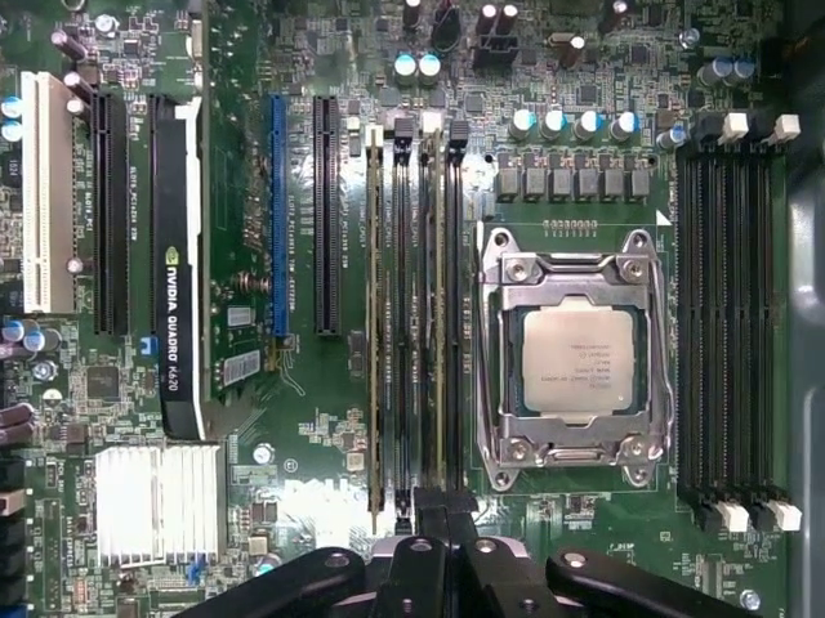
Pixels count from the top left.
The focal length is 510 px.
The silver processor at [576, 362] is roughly 4 cm across.
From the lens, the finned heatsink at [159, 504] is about 19 cm away.
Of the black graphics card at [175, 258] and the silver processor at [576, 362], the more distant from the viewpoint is the silver processor.
